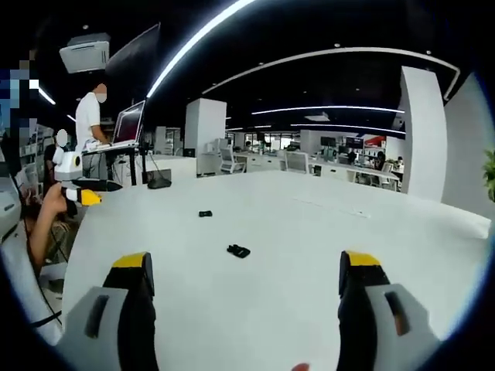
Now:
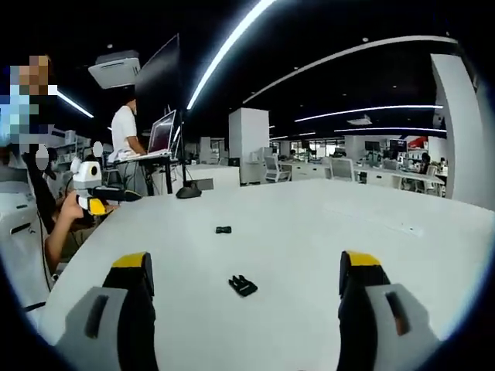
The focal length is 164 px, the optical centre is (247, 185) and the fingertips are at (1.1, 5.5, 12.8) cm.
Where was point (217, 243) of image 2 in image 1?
[202, 227]
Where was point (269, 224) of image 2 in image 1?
[243, 210]
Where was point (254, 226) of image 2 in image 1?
[230, 211]
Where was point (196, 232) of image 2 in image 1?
[180, 218]
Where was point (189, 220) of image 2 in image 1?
[171, 208]
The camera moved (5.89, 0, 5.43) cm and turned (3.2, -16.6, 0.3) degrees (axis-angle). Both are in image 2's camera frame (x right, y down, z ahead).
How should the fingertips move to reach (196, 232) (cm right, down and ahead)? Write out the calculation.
Match in image 1: (180, 218)
Lens distortion: small
Corrected for the turn = (180, 218) rotated by (-3.2, 16.6, -0.3) degrees = (231, 225)
Shift in x = 231 - 196 = 35 px
Pixels from centre = 231 - 247 = -16 px
Depth = (focal length * move right - pixels from centre * move ahead) / shift = (164 * 5.89 - (-16) * 5.43) / 35 = (965.96 - (-86.88)) / 35 = 1052.84 / 35 = 30.1 cm
Right of the camera ≈ -9.8 cm
Down from the camera ≈ 9.3 cm
Offset = (right, down, depth) - fingertips = (-9.8, 9.3, 30.1) - (1.1, 5.5, 12.8) = (-10.9, 3.8, 17.3) cm
Between the fingers? no
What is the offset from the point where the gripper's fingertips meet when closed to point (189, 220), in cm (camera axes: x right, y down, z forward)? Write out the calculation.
Match in image 1: (171, 208)
Lens distortion: too large to triangulate
Depth by eye ≈ 35.3 cm
Right of the camera ≈ -13.3 cm
Down from the camera ≈ 8.2 cm
Offset = (right, down, depth) - fingertips = (-13.3, 8.2, 35.3) - (1.1, 5.5, 12.8) = (-14.4, 2.7, 22.5) cm
Between the fingers? no
